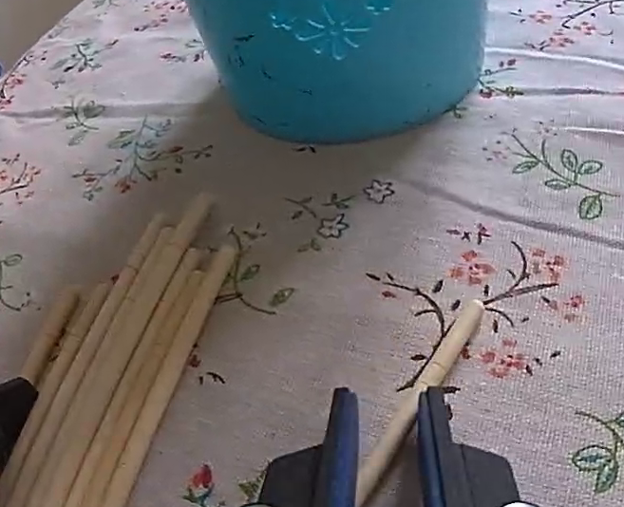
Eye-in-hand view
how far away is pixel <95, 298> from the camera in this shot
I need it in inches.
6.8
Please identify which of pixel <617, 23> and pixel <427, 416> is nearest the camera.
pixel <427, 416>
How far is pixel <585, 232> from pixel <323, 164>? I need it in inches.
3.3
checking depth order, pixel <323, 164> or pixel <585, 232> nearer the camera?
pixel <585, 232>
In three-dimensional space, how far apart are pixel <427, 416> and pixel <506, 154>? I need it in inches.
3.9
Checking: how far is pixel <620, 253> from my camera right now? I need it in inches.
5.5
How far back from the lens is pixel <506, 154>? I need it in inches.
6.8
